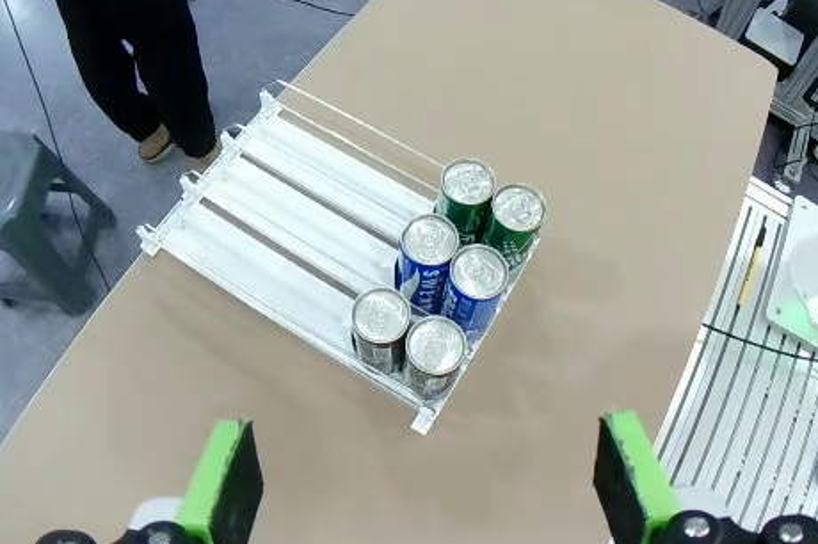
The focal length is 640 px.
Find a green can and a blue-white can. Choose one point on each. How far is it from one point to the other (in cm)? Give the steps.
Green can: pixel (468, 180), depth ≈ 59.5 cm
Blue-white can: pixel (429, 242), depth ≈ 56.0 cm
Offset in the image plane ≈ 6.8 cm
Depth offset = 59.5 - 56.0 = 3.5 cm
Total distance = sqrt(offset in the image plane^2 + depth offset^2) = sqrt(6.8^2 + 3.5^2) = 7.6 cm
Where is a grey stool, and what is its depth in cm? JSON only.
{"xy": [2, 180], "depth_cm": 122.8}
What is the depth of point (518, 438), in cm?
62.6
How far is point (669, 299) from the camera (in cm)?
71.0
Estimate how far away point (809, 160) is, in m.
2.00
